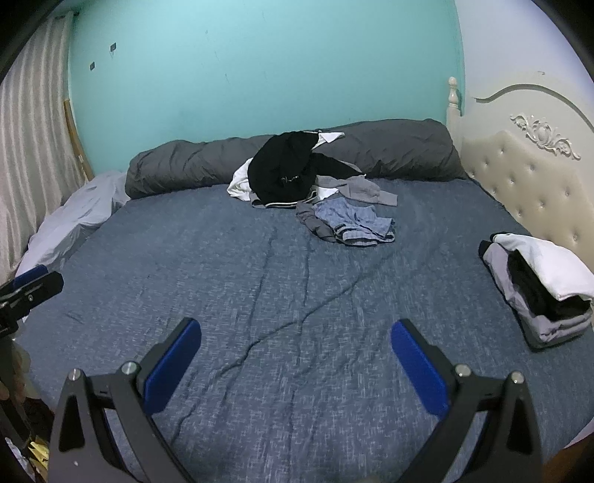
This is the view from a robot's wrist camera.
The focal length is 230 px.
The distance from the camera to the point at (360, 244) is 0.616 m.
Between the point at (326, 240) and the point at (406, 190), the more distant from the lens is the point at (406, 190).
The distance of the point at (360, 244) from the point at (326, 240) is about 0.100 m.
The point at (406, 190) and the point at (328, 324) sit about 0.718 m from each other.
Comparing the point at (294, 367) with the point at (321, 138), the nearer to the camera is the point at (294, 367).
In camera coordinates, the point at (151, 201) has a depth of 1.018 m.
Looking through the camera, the point at (328, 324) is about 0.444 m away.
